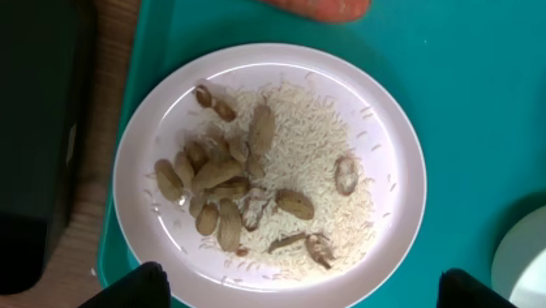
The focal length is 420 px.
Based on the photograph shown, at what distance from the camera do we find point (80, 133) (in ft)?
0.857

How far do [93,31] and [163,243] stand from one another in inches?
5.34

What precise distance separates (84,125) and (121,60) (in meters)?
0.048

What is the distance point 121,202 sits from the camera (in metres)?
0.260

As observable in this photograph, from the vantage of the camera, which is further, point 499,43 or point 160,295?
point 499,43

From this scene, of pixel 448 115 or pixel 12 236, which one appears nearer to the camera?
pixel 448 115

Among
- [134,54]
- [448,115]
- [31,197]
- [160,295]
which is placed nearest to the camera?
[160,295]

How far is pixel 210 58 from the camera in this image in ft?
0.757

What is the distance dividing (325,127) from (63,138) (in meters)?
0.146

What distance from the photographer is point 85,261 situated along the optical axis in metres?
0.299

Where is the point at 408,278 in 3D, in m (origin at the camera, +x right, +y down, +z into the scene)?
(0.097, 0.089, 0.300)

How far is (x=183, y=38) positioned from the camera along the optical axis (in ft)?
0.798

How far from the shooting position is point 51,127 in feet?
0.859

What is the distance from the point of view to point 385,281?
0.987 ft

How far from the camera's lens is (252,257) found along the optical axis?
0.284 metres

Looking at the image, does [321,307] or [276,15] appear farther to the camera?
[321,307]

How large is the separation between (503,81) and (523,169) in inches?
2.47

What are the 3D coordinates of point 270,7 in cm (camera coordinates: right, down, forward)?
(-0.1, -8.3, 23.6)

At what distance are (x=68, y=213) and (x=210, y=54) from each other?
0.463 feet

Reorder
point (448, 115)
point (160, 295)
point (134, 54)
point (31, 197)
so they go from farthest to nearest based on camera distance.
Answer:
point (31, 197), point (448, 115), point (134, 54), point (160, 295)

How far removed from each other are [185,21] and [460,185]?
20.1cm

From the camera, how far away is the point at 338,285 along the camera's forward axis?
28.8cm

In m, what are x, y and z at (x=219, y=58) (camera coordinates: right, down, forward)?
(-0.029, -0.052, 0.232)
